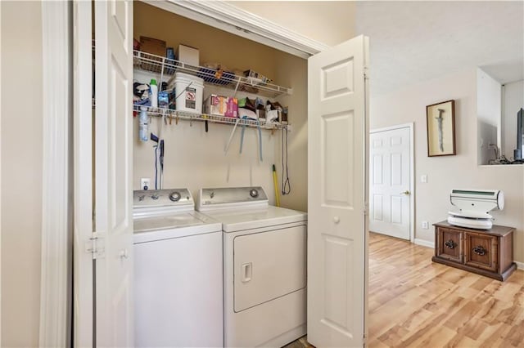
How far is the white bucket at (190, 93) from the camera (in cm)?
183.0
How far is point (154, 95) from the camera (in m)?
1.739
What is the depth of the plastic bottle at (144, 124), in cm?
174.2
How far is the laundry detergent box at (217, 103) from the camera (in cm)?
198.8
